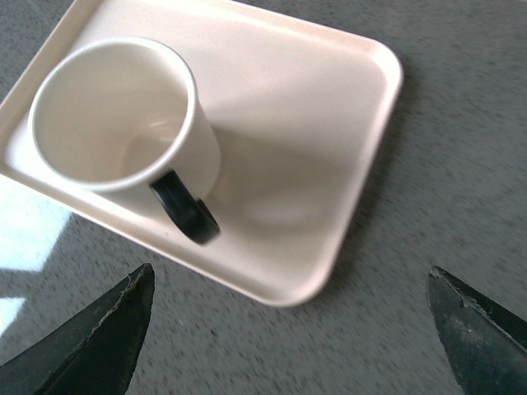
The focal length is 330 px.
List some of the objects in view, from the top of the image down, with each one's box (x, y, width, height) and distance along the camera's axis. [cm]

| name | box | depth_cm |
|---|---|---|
| white tray | [0, 0, 402, 306] | 26.4 |
| white mug | [29, 37, 192, 207] | 24.7 |

